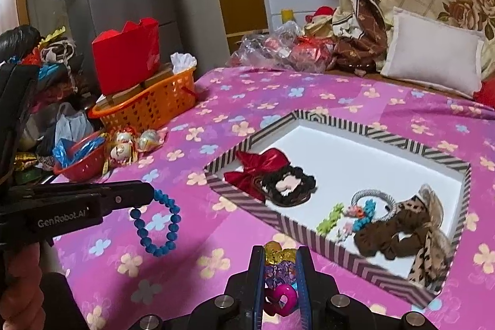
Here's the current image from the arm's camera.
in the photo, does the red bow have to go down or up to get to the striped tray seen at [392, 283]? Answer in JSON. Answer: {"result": "down"}
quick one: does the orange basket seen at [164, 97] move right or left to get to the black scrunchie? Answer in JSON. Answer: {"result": "right"}
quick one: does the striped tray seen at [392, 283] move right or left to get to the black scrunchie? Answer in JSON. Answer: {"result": "left"}
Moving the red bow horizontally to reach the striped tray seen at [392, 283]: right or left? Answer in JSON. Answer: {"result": "right"}
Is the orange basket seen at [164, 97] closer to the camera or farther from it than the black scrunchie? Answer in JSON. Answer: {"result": "farther"}
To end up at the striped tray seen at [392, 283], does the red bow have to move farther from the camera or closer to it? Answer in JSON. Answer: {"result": "closer"}
